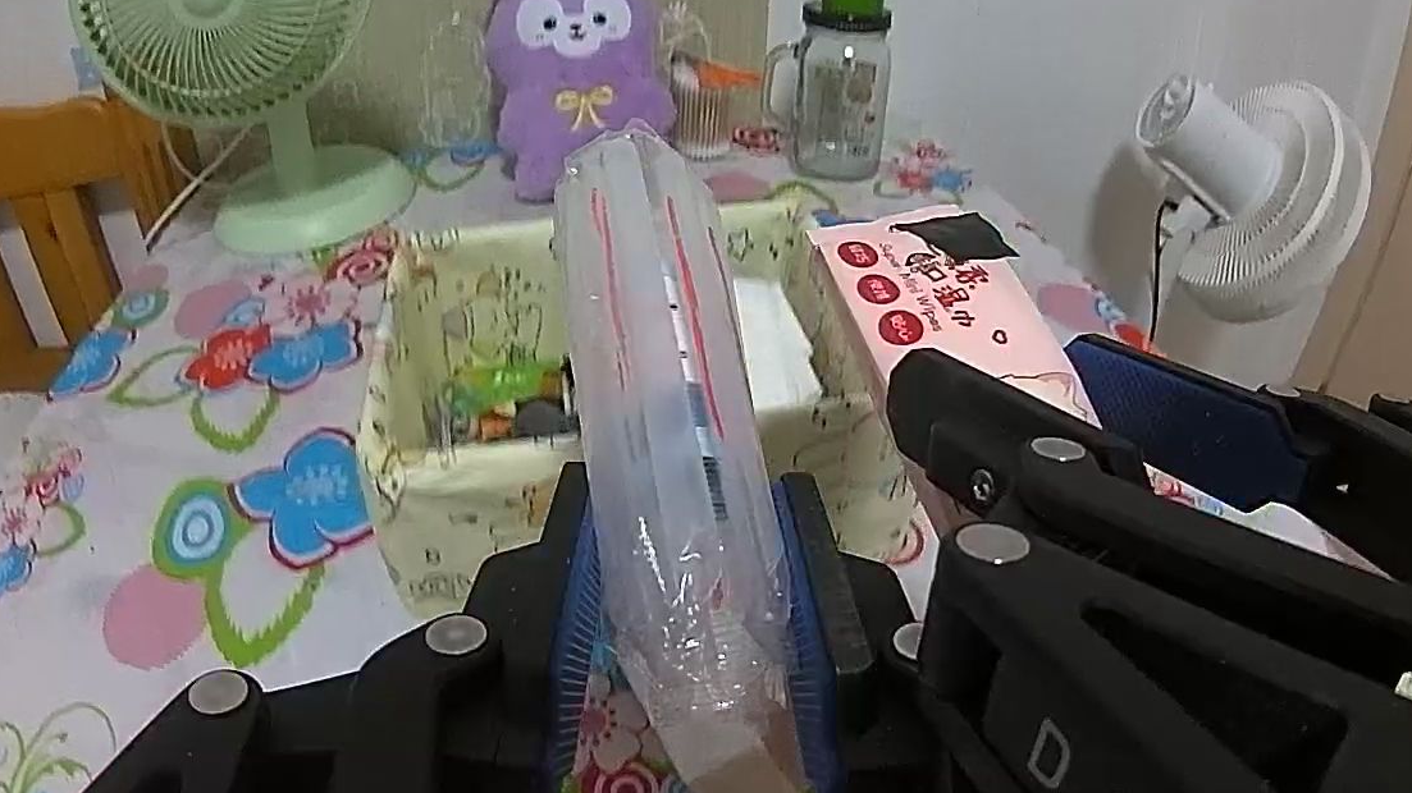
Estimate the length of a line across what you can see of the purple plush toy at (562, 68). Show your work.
Real span ≈ 12.7 cm
Edge pixels: (495, 81), (653, 52)
Span in pixels = √((653 - 495)² + (81 - 52)²) = 161 px
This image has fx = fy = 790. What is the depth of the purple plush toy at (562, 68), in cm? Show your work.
Distance = focal length · real span / span in pixels = 790 · 12.7 / 161 = 62.3 cm
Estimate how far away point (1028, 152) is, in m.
0.830
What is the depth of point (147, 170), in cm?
61.4
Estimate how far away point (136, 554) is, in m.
0.292
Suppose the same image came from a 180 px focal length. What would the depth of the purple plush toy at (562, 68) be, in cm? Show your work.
Distance = focal length · real span / span in pixels = 180 · 12.7 / 161 = 14.2 cm
